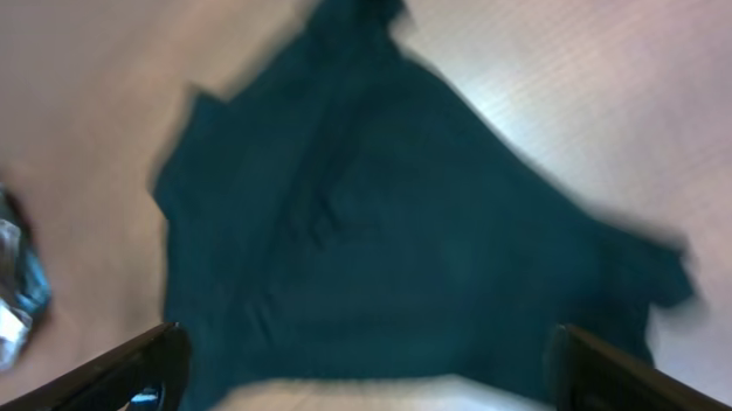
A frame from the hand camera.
Input: depth of the spot at pixel (613, 341)
In cm, please. A rough figure will do. Answer in JSON.
Output: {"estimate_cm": 33}
Input: I need the depth offset of the spot at pixel (371, 18) relative to the spot at pixel (484, 288), please. In cm, please. A rough figure will do. Answer in JSON.
Output: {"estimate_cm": 6}
Input: 29 cm — is the spot at pixel (202, 349) closer than that to the camera? Answer in JSON.
Output: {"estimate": false}
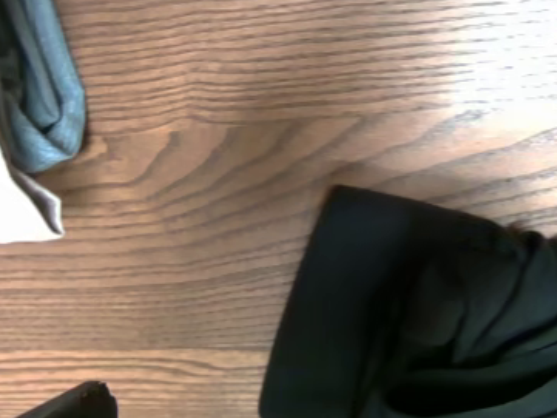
Input: depth of the spot at pixel (5, 185)
In cm, please. A rough figure will do. Answer in JSON.
Output: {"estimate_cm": 22}
Input: I need the depth offset of the spot at pixel (179, 286) relative to the spot at pixel (346, 119), please. In cm, please. A rough figure will do. Answer in JSON.
Output: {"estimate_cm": 5}
Input: 60 cm — is the spot at pixel (440, 199) closer than that to the camera? Answer in JSON.
Output: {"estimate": true}
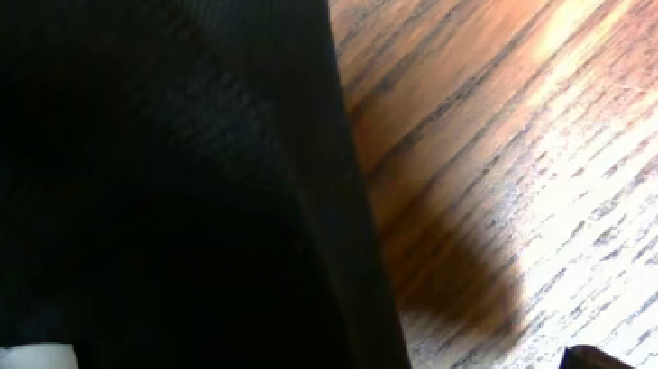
Input: depth of the spot at pixel (332, 26)
In cm, please. A rough figure will do. Answer in JSON.
Output: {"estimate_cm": 9}
Input: 20 cm — is the spot at pixel (431, 27) closer than that to the camera? Answer in JSON.
Output: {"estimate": true}
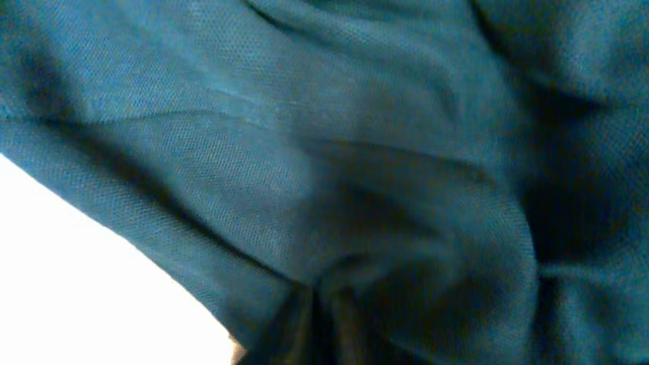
Input: depth of the spot at pixel (199, 147)
In cm, please. A rough figure will do. Answer in JSON.
Output: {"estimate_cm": 10}
Input: 12 cm — is the spot at pixel (363, 154) closer than that to the camera? Answer in JSON.
Output: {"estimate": true}
